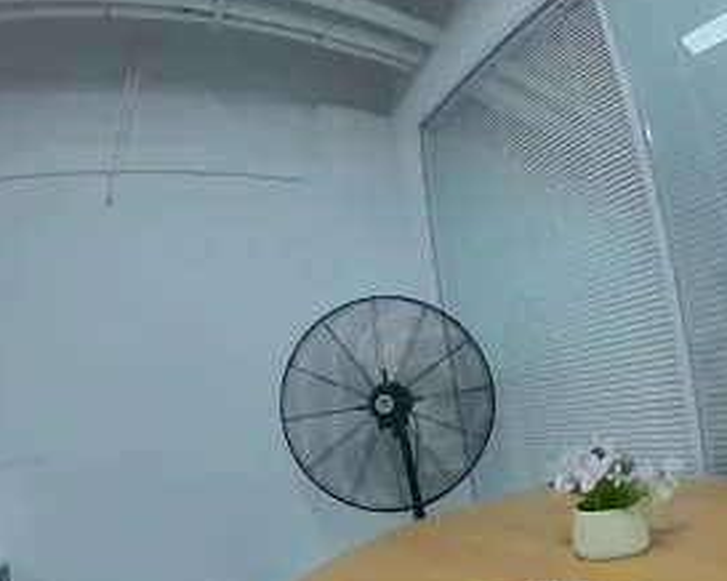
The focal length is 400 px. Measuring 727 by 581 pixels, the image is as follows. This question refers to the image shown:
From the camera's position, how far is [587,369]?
102.4cm

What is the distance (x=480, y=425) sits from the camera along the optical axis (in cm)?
135.6

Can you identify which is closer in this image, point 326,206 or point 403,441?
point 403,441

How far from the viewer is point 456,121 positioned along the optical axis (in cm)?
174.2

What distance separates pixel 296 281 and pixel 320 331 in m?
0.43

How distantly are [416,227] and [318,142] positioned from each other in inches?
25.40

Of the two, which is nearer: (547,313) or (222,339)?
(547,313)

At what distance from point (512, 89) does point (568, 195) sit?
547 mm

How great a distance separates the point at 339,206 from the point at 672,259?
147.8 centimetres

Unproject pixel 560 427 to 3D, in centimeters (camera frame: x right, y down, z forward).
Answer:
(59.8, 42.7, 111.0)

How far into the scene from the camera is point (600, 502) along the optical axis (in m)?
0.45

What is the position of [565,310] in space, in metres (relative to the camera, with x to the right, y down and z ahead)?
(0.595, 0.043, 1.117)

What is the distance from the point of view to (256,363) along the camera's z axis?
165.5 cm

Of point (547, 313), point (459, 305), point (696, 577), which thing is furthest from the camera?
point (459, 305)

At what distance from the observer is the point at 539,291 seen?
1229 millimetres

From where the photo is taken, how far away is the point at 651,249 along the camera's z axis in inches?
33.60

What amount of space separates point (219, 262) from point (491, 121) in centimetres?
118.5

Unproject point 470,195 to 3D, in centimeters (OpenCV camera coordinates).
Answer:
(40.1, -38.9, 161.7)

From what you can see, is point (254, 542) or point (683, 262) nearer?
point (683, 262)

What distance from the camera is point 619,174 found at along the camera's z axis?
963 millimetres

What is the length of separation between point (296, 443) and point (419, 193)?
1222 mm

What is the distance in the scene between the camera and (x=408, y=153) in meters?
2.07

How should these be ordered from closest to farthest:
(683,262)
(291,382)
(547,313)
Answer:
(683,262), (547,313), (291,382)
